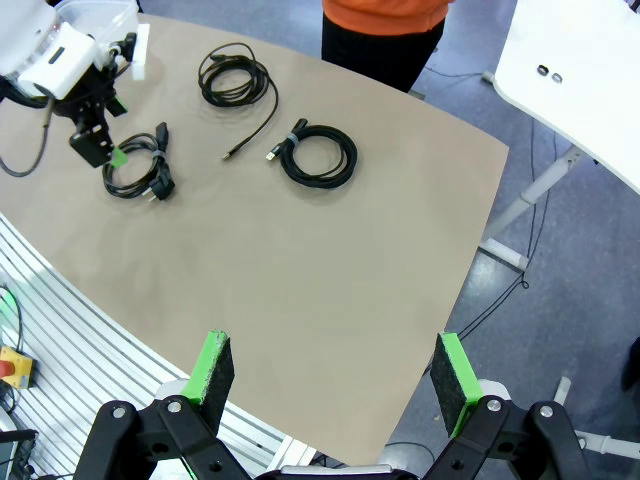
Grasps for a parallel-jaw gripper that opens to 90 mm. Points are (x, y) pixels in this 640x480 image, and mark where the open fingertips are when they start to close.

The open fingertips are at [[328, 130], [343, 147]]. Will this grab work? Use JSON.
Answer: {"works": false, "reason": "finger_hits_object"}

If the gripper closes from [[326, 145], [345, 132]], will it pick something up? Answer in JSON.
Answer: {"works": true}

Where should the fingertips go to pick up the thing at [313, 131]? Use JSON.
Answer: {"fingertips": [[329, 164], [356, 181]]}

